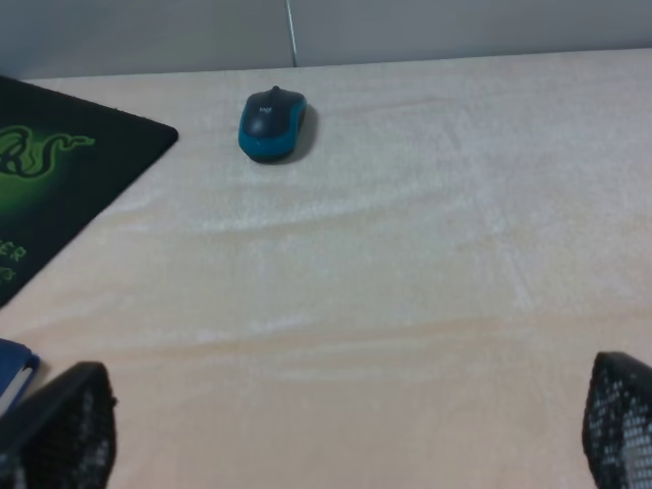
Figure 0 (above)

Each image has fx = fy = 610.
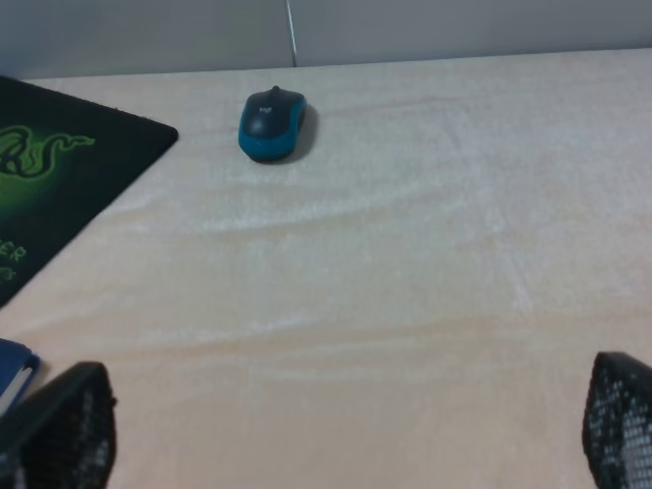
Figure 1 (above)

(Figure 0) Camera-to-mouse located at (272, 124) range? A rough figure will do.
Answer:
Roughly 55 cm
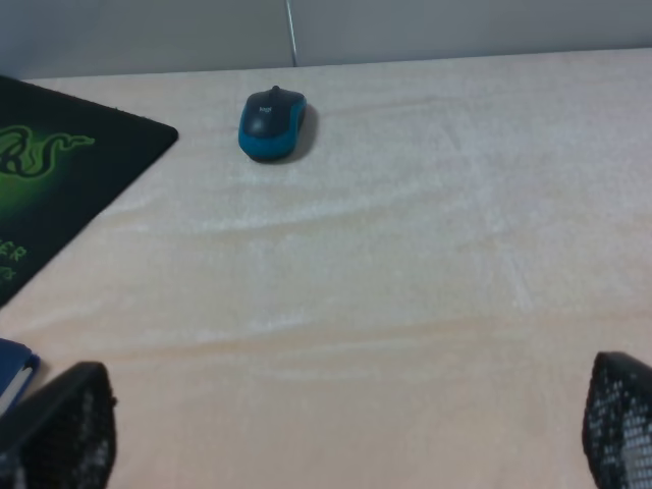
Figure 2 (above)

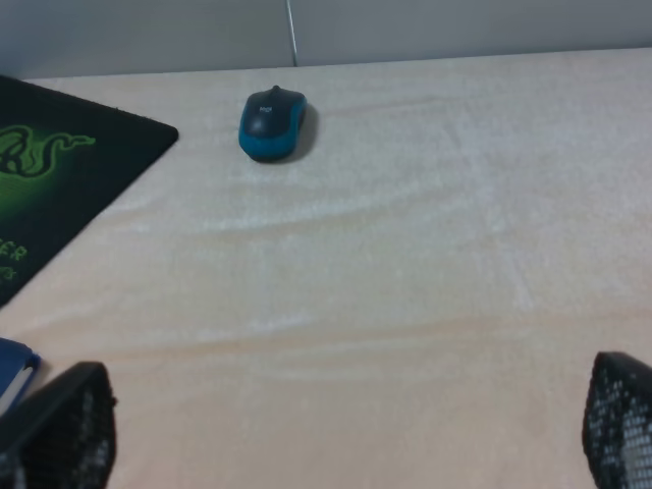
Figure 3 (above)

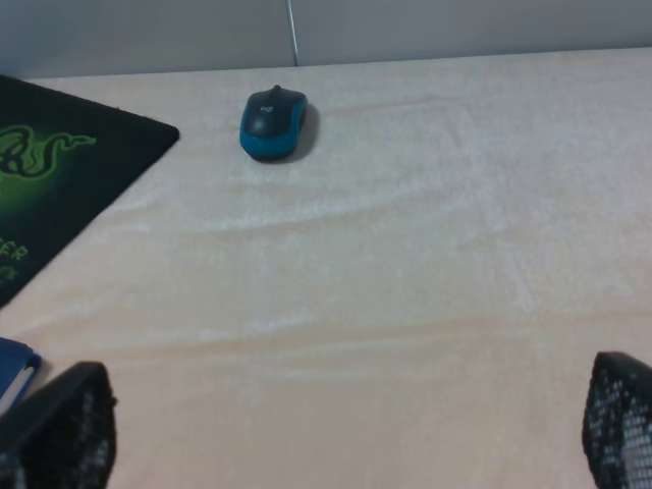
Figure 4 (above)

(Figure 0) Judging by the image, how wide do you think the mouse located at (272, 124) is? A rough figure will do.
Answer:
Roughly 5 cm
